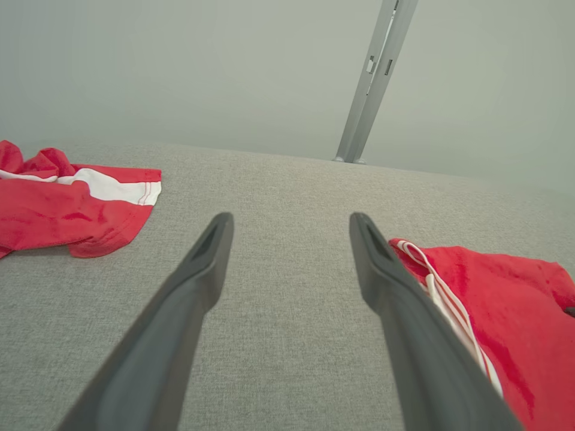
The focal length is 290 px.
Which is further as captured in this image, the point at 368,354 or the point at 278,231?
the point at 278,231

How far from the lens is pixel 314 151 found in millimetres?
783

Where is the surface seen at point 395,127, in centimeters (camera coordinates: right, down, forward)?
(28.7, -23.4, 77.3)

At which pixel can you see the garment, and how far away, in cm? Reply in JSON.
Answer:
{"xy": [517, 323], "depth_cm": 24.0}

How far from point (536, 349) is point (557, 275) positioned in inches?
5.08

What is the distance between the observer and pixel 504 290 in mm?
263

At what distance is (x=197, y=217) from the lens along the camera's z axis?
298 mm

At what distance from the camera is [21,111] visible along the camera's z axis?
62.1 cm

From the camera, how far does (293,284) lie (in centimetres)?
25.6

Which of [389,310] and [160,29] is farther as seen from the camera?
[160,29]

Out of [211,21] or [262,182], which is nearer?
[262,182]

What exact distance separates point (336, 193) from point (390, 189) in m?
0.10

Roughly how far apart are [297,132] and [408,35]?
0.33 metres

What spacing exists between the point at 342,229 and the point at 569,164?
992mm

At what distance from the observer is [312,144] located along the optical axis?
771 mm

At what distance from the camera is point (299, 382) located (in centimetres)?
19.9

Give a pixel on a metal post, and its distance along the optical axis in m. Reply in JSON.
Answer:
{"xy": [366, 76], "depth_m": 0.683}

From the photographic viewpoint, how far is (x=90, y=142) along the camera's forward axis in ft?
1.32

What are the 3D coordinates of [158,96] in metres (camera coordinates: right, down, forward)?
(-0.294, -0.274, 0.645)
